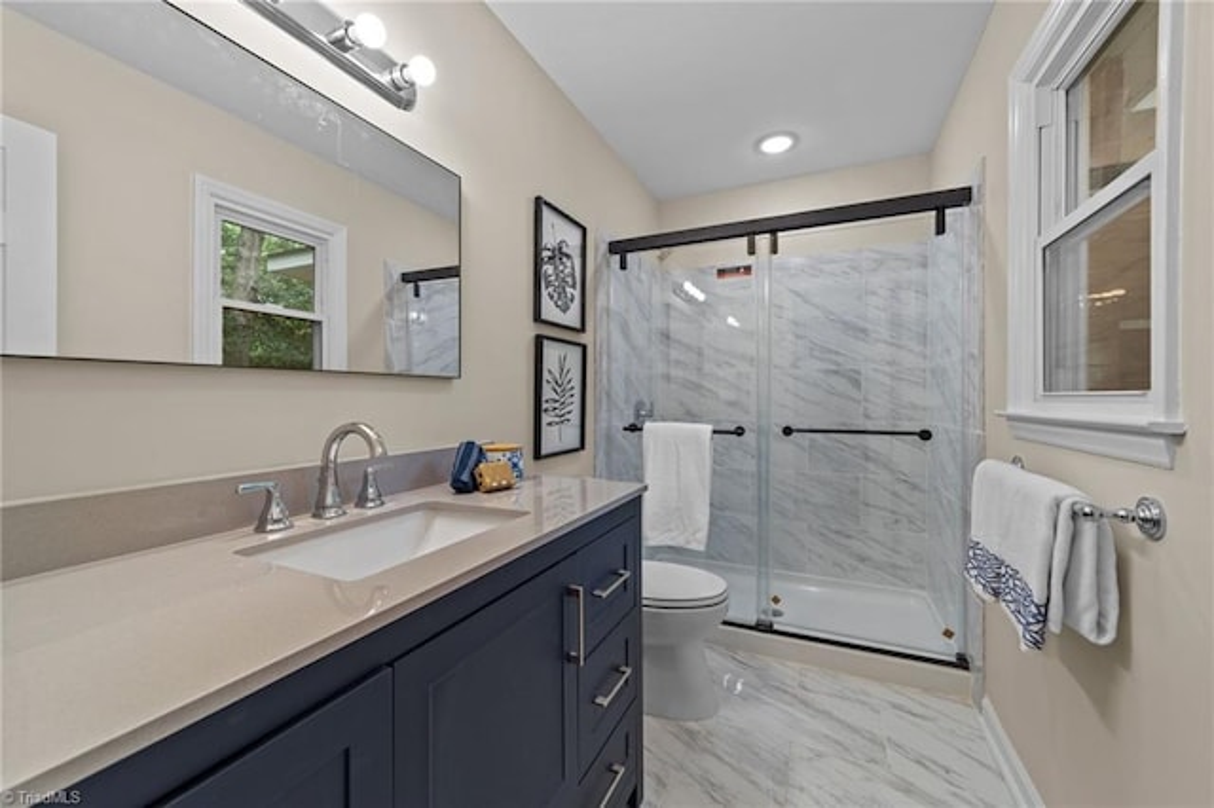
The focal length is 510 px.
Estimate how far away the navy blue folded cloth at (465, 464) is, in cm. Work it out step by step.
Endpoints: (474, 440), (459, 494)
Actual size ≈ 14.9 cm
Size in the image = sqrt((474 - 459)^2 + (494 - 440)^2) = 56 px
Depth = focal length * actual size / size in the image = 510 * 14.9 / 56 = 135.7 cm
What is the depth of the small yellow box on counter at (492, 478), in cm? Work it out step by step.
Endpoints: (475, 477), (515, 477)
Actual size ≈ 10.9 cm
Size in the image = 515 - 475 = 40 px
Depth = focal length * actual size / size in the image = 510 * 10.9 / 40 = 139.0 cm
